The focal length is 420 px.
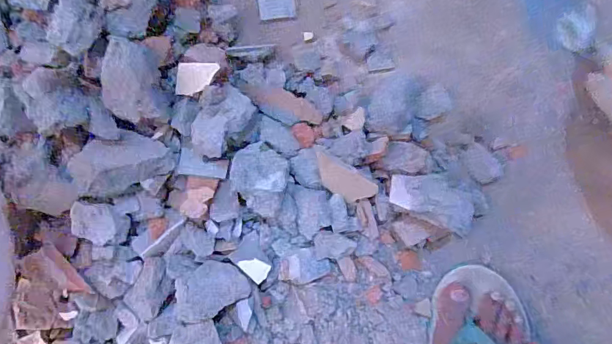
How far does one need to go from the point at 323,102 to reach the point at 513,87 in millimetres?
220

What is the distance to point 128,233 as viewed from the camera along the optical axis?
413 mm

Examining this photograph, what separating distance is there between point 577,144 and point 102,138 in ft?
1.647

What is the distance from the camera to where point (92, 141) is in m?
0.382

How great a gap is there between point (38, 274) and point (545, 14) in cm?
61.7

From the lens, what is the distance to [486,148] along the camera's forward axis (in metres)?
0.469

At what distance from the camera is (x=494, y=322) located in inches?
17.12

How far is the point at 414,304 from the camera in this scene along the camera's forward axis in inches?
18.05

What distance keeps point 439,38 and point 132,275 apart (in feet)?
1.372

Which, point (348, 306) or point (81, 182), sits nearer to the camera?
point (81, 182)

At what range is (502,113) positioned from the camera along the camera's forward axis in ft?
1.544

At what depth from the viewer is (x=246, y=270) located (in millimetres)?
437

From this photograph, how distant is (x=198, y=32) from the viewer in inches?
17.55

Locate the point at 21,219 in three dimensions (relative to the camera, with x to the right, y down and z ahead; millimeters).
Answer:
(-274, 46, 401)

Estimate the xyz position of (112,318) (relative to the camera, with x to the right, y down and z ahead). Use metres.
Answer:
(-0.196, 0.148, 0.422)

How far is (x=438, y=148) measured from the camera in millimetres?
477

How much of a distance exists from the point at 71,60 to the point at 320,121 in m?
0.244

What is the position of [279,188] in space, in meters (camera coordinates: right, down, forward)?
(-0.026, 0.016, 0.402)

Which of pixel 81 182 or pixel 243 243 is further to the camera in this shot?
pixel 243 243

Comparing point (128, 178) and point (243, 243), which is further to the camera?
point (243, 243)

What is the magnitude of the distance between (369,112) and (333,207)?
0.365 feet
